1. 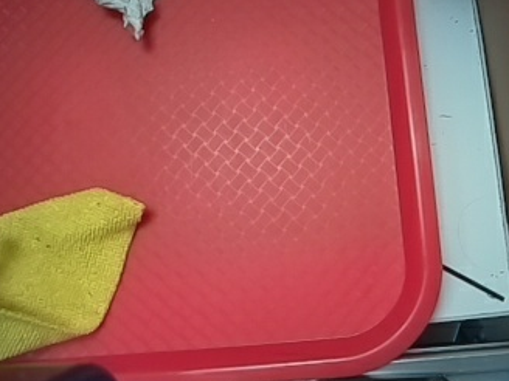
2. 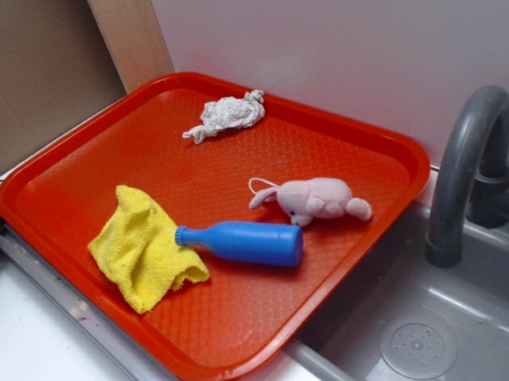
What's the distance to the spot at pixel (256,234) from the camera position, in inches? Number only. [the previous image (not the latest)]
12.6
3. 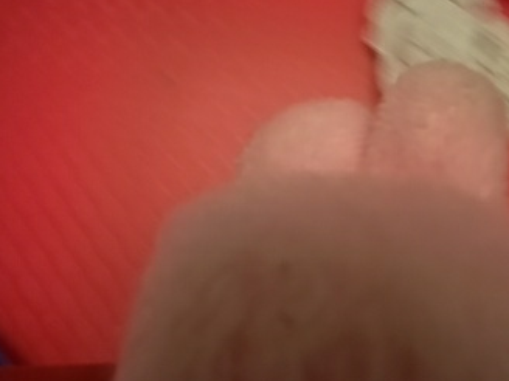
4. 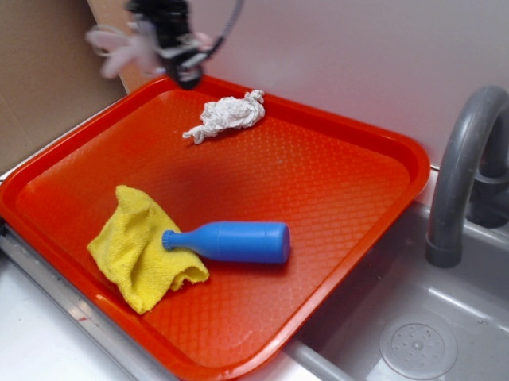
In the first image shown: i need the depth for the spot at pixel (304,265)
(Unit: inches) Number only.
12.4
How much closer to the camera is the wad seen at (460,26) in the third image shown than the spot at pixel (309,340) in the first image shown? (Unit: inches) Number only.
3.4
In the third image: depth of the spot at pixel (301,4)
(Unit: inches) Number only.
9.1
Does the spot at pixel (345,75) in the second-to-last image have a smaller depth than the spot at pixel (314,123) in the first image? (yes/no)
Yes.
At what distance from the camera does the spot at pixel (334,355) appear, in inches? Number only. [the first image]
11.5
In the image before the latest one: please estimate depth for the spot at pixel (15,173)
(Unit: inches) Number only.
9.2
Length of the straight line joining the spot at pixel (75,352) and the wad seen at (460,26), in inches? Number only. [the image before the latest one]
8.8
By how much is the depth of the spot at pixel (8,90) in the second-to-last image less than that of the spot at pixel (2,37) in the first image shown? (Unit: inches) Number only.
4.8
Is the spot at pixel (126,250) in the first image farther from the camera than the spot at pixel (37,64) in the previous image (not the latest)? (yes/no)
Yes.
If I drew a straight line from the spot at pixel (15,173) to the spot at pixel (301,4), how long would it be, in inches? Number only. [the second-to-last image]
5.8
